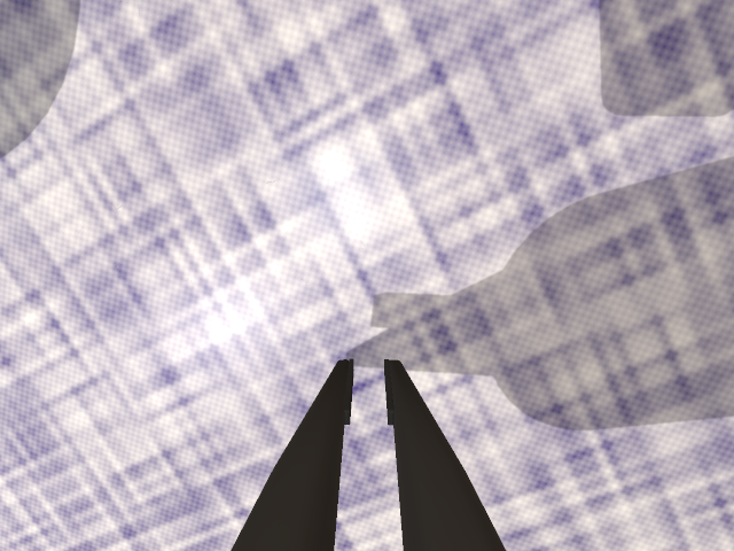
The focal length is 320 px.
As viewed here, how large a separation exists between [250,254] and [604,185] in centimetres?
10.3

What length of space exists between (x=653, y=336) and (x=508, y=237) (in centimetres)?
5.1

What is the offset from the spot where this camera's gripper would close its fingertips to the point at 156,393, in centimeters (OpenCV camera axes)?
(-7.3, 1.3, 1.1)

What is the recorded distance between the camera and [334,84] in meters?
0.087

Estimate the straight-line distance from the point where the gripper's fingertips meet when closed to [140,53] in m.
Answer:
0.112

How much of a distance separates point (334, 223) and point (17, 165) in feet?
0.334

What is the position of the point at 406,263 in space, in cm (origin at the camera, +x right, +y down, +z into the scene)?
(1.2, -0.4, 9.4)

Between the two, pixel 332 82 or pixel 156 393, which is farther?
pixel 156 393

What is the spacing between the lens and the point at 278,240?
96 mm

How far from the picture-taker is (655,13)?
0.078 meters

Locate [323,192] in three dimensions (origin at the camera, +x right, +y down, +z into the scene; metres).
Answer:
(-0.013, -0.024, 0.093)

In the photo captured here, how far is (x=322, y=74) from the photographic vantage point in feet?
0.286

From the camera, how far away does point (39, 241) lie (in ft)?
0.339

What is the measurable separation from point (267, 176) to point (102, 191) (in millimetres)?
53

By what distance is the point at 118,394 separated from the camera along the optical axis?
11.1 centimetres

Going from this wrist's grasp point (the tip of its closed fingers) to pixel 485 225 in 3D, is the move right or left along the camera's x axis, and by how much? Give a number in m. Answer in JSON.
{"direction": "right", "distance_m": 0.033}

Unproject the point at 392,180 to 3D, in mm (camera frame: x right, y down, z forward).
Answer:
(7, -27, 90)

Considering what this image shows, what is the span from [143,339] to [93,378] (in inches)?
1.01

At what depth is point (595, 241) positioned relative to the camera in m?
0.088

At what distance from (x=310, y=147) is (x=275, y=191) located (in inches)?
0.63

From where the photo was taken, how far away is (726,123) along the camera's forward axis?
8.1cm

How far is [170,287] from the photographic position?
0.335ft

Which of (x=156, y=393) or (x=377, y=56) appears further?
(x=156, y=393)
